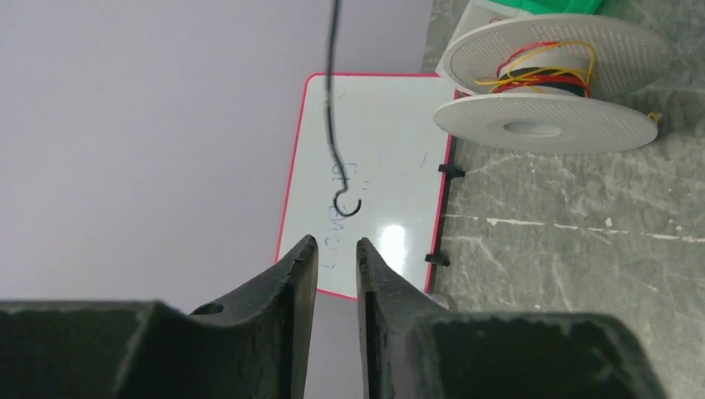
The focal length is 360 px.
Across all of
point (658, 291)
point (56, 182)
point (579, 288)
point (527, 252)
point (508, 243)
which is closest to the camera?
point (658, 291)

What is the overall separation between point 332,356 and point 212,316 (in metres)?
0.752

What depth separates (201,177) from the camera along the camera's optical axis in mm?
662

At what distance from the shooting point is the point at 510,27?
297 millimetres

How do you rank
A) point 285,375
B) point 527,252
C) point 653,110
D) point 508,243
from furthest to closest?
point 508,243
point 527,252
point 653,110
point 285,375

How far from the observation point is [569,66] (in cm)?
32.1

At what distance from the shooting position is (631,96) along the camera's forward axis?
0.376 meters

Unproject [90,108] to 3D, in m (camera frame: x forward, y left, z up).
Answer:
(0.598, 0.441, 0.157)

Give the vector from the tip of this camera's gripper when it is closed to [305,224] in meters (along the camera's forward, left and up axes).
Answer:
(0.545, 0.083, -0.027)

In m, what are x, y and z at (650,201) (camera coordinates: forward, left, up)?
(0.343, -0.289, 0.000)

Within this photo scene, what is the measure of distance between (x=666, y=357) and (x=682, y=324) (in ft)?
0.106

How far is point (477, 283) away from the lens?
0.531m

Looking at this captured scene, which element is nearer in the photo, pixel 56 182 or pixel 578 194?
pixel 578 194

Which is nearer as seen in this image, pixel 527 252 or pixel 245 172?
pixel 527 252

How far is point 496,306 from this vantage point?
0.491 meters

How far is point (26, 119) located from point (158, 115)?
0.629 ft

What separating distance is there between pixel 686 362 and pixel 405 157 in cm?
44.2

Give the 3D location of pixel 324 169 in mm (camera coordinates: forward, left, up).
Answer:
(690, 52, 61)

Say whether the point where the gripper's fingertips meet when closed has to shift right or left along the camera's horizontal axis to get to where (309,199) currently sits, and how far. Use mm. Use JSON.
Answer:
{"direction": "left", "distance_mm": 75}

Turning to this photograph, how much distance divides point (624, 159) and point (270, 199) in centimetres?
55.9

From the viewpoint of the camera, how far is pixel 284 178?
0.715m

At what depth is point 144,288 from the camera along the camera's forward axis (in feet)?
2.082

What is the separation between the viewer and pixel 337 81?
0.697 metres

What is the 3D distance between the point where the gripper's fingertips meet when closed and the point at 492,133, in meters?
0.314

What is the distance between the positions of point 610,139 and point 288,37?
1.922 feet

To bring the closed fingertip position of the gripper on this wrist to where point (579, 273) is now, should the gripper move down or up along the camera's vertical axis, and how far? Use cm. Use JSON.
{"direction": "down", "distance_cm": 6.1}

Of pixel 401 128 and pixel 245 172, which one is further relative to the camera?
pixel 245 172
